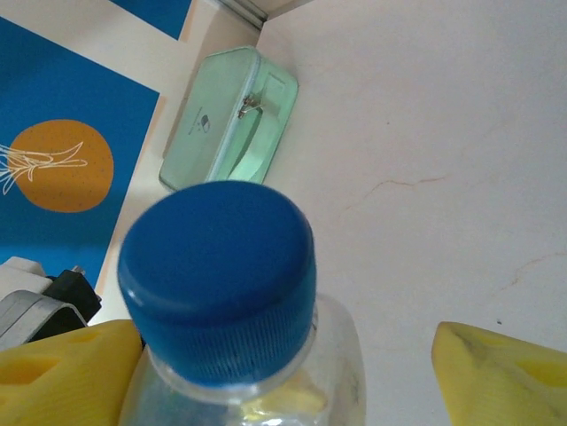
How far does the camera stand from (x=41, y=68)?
55.0cm

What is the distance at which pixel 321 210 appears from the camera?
43.3 centimetres

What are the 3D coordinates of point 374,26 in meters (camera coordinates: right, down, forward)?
(0.120, -0.242, 0.449)

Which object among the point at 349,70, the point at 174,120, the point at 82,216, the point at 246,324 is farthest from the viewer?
the point at 174,120

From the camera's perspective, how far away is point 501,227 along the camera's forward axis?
0.273 meters

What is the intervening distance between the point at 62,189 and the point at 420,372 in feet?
1.993

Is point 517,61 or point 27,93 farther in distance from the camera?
point 27,93

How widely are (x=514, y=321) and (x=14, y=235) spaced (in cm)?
68.7

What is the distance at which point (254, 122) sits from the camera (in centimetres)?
49.8

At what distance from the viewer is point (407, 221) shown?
1.108 feet

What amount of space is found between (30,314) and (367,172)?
339 millimetres

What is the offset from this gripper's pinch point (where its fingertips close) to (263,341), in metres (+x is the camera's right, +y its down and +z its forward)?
(-0.005, -0.009, -0.028)

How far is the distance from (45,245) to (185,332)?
663 millimetres

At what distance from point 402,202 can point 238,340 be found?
31.4 centimetres

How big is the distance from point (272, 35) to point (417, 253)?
525mm

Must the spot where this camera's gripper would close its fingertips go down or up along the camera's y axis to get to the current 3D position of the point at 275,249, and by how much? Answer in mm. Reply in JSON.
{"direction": "up", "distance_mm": 27}

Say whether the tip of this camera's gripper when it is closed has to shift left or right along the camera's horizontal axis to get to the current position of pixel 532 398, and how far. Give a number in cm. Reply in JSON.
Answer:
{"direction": "right", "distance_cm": 4.1}

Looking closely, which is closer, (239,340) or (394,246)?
(239,340)

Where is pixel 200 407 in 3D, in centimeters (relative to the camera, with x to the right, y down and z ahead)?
(-1.8, 4.4, 7.8)

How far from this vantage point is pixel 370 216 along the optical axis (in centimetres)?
37.4

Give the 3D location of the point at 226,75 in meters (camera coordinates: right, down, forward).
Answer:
(-0.087, -0.214, 0.542)

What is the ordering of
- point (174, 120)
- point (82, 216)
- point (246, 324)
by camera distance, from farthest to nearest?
1. point (174, 120)
2. point (82, 216)
3. point (246, 324)

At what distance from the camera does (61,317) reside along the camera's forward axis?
0.430 feet

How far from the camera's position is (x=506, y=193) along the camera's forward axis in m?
0.277

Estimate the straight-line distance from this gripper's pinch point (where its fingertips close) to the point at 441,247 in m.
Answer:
0.254

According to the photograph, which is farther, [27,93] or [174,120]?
[174,120]

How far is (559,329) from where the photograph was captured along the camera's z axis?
0.231 m
